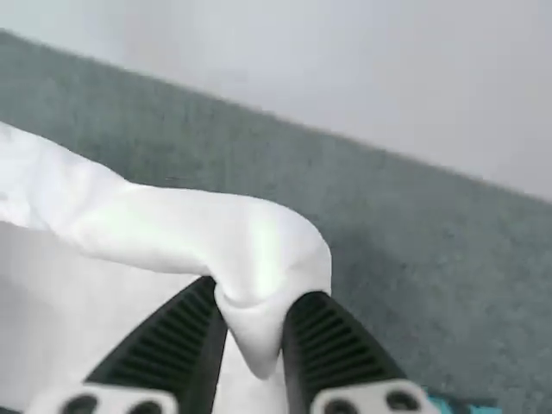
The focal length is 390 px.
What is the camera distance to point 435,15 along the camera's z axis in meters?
0.349

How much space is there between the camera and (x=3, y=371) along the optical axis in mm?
279

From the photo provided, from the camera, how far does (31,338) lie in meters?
0.296

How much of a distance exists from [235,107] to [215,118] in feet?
0.102

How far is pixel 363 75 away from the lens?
0.414 meters

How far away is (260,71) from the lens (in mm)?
430

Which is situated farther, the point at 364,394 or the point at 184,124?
the point at 184,124

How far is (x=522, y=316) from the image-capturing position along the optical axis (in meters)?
0.440

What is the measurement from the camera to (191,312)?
104 millimetres

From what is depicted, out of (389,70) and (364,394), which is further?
(389,70)

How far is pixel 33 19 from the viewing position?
41.8 cm

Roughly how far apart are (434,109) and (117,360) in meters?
0.431

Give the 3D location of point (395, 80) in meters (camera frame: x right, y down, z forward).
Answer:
(0.117, -0.134, 0.413)

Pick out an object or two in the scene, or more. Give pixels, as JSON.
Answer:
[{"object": "shirt", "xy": [173, 224]}]

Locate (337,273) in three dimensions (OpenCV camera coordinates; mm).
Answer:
(56, 70, 410)

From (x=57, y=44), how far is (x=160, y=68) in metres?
0.118

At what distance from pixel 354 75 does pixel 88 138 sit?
0.951 ft

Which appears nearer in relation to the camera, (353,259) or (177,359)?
(177,359)
